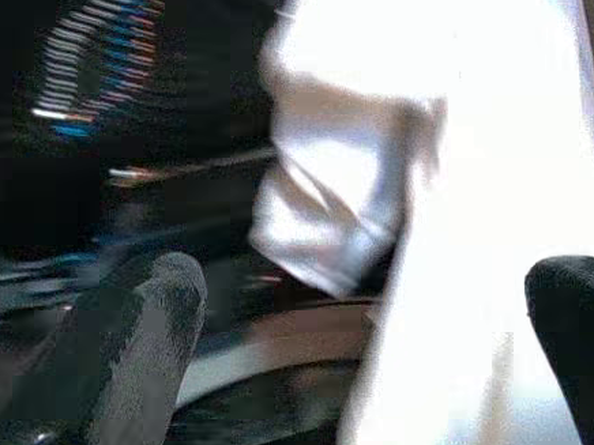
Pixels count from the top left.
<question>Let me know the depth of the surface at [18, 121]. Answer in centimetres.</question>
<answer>53.6 cm.</answer>
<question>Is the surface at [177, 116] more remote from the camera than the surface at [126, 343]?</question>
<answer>Yes.</answer>
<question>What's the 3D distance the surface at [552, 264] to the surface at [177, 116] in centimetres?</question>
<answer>52.0 cm.</answer>
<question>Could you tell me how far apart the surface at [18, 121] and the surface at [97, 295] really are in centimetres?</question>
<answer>52.4 cm.</answer>
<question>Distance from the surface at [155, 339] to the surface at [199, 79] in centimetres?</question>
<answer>53.2 cm.</answer>
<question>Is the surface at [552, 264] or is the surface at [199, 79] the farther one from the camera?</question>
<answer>The surface at [199, 79].</answer>
